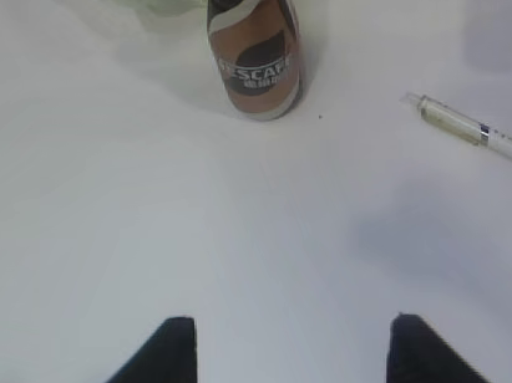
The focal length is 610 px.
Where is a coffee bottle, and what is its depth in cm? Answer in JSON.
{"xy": [252, 26], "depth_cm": 35.3}
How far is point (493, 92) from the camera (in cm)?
42.9
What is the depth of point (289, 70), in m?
0.397
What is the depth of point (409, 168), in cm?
41.4
